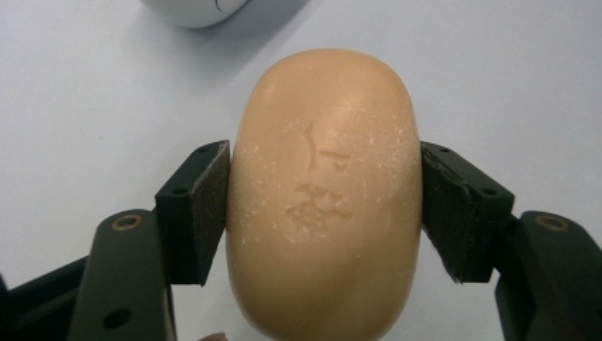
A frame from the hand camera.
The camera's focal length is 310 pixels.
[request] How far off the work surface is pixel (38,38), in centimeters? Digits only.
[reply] 0.0
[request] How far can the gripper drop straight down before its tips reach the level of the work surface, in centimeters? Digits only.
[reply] 7.5
